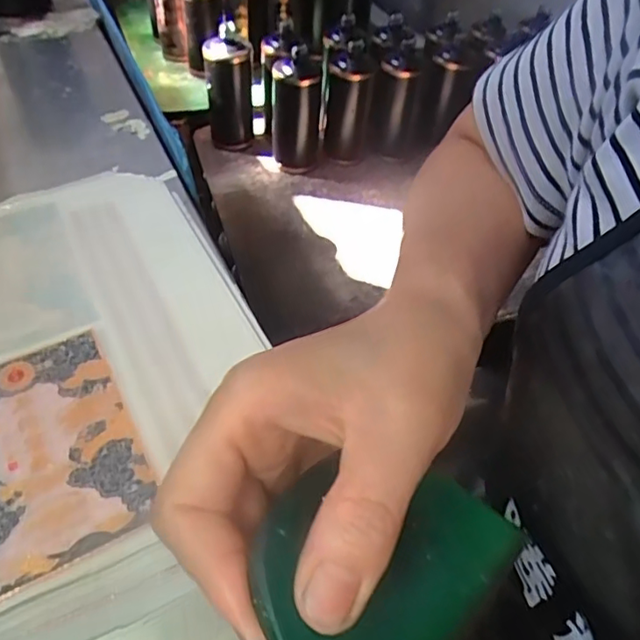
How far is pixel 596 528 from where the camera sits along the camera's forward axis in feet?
0.649

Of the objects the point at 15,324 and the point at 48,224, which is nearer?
the point at 15,324

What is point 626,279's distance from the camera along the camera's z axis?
195 millimetres

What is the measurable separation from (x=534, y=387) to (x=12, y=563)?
24.6 cm

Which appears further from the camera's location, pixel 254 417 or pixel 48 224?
pixel 48 224

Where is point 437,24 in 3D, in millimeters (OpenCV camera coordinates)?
(210, -529, 1050)

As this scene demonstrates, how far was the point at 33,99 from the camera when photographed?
58.4cm

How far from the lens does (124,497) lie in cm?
29.3

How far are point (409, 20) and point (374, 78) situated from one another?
0.116 metres

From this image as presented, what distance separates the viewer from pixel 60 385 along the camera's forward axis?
33.7cm

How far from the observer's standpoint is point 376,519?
145 millimetres

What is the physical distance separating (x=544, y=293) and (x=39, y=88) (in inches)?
21.55

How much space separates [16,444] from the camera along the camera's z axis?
31.1 cm

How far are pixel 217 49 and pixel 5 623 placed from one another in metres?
0.960

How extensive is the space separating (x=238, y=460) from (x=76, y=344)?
0.230 meters

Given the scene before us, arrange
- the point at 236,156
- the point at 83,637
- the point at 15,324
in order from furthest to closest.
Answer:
the point at 236,156 → the point at 15,324 → the point at 83,637

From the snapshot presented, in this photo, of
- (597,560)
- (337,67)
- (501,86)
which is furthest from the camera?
(337,67)

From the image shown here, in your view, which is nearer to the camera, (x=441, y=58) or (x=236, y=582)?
(x=236, y=582)

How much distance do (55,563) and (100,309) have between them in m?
0.155

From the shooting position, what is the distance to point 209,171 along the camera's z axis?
105.0 cm

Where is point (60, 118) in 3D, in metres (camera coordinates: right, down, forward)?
(-0.257, -0.200, 0.582)

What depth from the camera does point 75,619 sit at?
26.1 centimetres

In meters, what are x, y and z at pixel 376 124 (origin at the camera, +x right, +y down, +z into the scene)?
(0.105, -0.363, 1.090)
